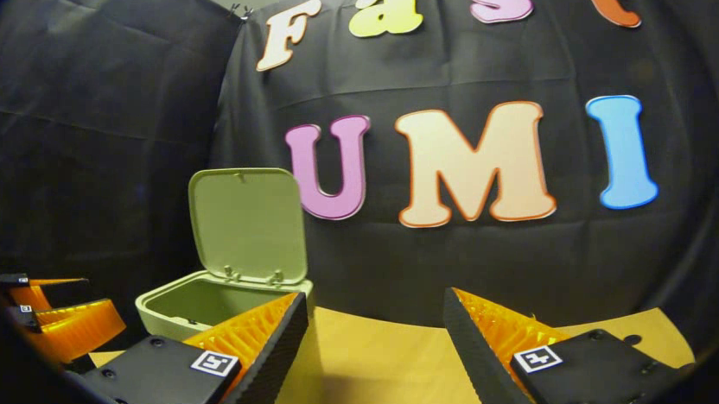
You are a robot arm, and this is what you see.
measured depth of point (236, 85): 36 inches
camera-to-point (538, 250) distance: 20 inches
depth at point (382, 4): 26 inches
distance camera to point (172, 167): 31 inches
